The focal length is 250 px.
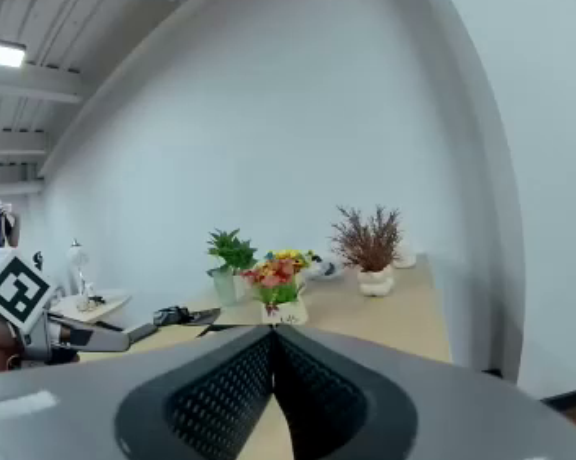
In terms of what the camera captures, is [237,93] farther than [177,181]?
No

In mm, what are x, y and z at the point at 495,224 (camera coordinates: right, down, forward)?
(883, -6, 881)

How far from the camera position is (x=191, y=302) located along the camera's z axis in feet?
3.387

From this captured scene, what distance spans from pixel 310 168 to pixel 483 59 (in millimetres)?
839

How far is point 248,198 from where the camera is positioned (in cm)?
132.4

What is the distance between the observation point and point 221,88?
1.276m

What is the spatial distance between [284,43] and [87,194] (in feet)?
7.907

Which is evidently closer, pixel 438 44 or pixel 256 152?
pixel 438 44

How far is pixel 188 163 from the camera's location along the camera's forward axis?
146.3 cm

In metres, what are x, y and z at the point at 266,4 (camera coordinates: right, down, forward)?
(-0.114, -1.276, 1.066)

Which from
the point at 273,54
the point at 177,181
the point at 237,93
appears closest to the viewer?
the point at 273,54

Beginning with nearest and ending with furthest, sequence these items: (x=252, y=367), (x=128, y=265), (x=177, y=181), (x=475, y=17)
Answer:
(x=252, y=367) → (x=475, y=17) → (x=177, y=181) → (x=128, y=265)

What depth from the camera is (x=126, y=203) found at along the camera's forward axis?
1811mm

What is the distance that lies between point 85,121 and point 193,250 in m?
1.985

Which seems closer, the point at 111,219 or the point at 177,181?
the point at 177,181

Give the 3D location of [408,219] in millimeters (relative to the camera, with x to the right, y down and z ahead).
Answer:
(531, -40, 1026)

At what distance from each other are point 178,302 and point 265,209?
1.042 m

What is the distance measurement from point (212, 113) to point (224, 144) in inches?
8.48

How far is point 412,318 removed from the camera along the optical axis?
1.818 feet

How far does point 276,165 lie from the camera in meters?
1.223

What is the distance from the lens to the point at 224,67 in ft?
4.080

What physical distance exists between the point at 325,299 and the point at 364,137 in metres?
0.714

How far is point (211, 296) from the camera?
1.078 m
